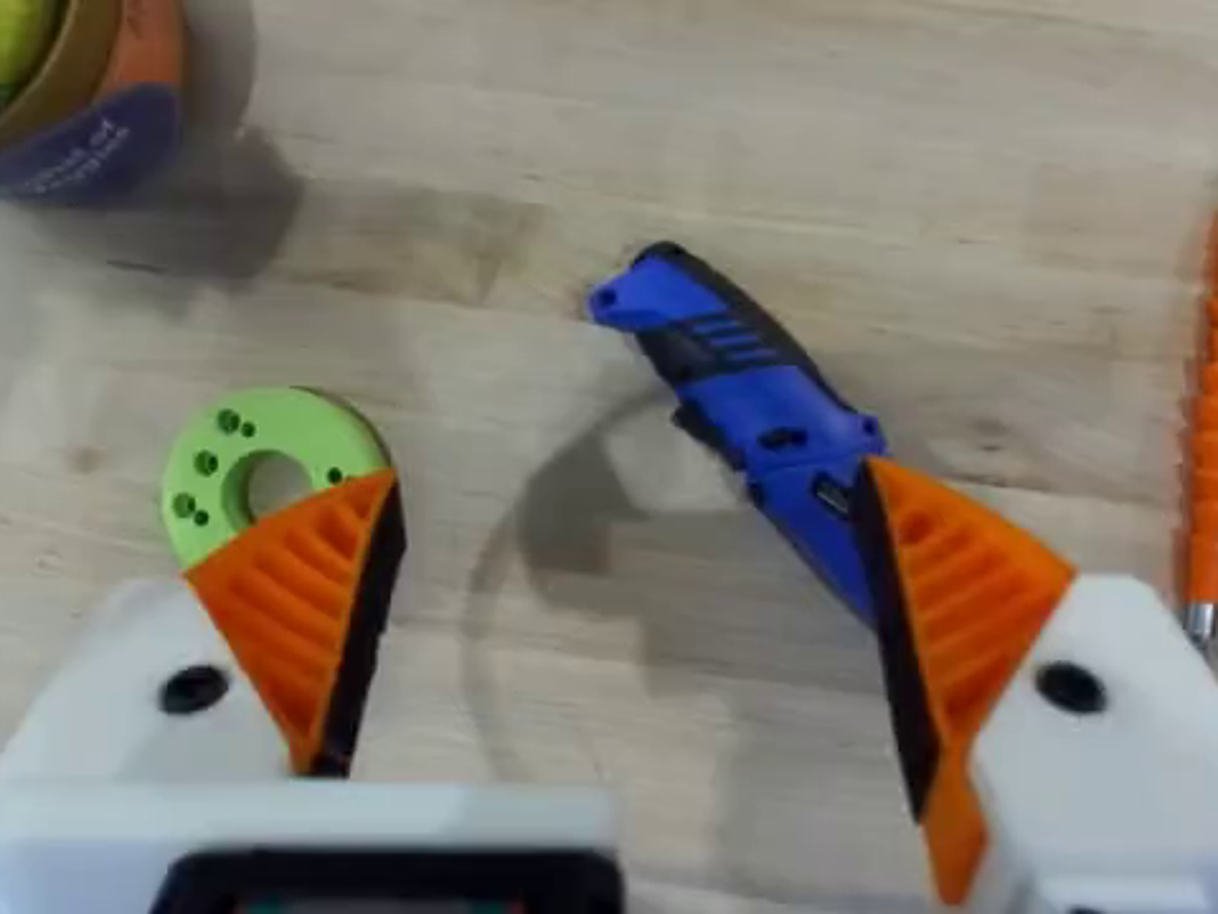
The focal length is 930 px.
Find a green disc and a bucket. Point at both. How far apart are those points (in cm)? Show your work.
Green disc: pixel (265, 420), depth ~ 37.2 cm
Bucket: pixel (82, 130), depth ~ 32.9 cm
Gap across the image ~ 11.3 cm
Depth gap = 37.2 - 32.9 = 4.3 cm
Total distance = sqrt(gap across the image**2 + depth gap**2) = sqrt(11.3**2 + 4.3**2) = 12.1 cm
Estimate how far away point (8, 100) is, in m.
0.330
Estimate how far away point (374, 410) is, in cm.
38.9
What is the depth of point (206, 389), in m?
0.394
